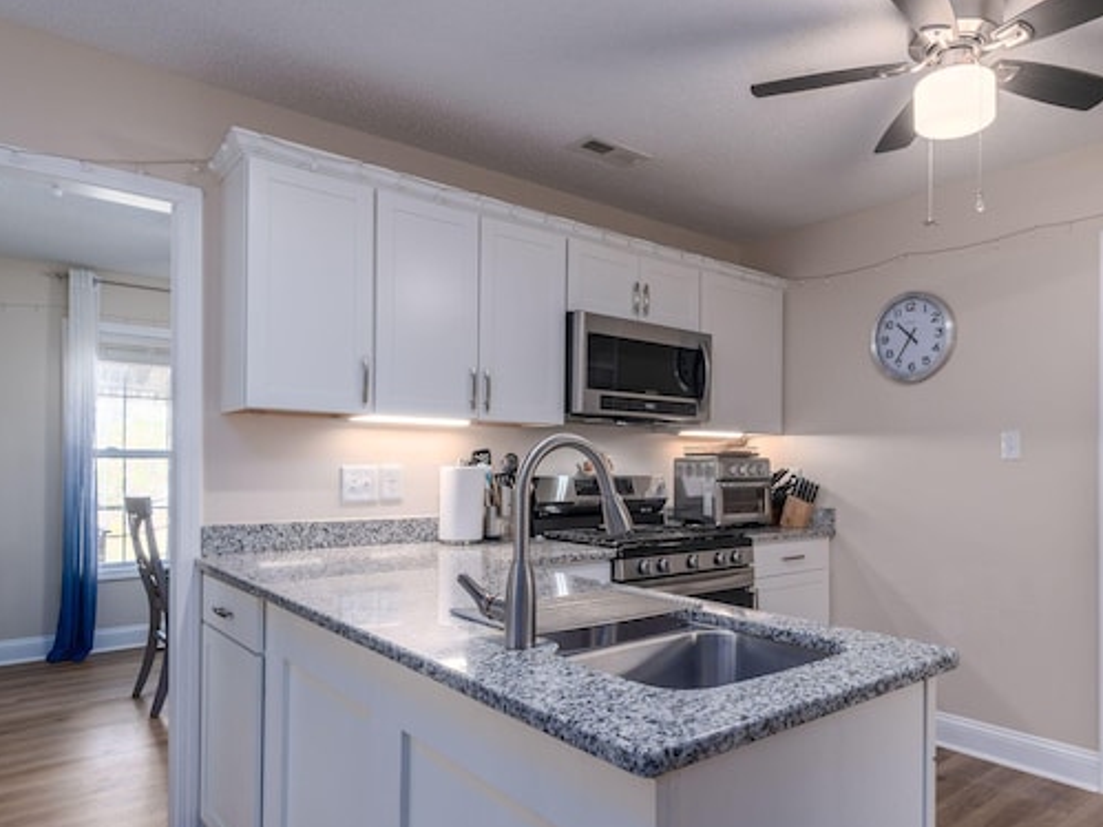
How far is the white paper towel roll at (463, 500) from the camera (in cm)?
273.2
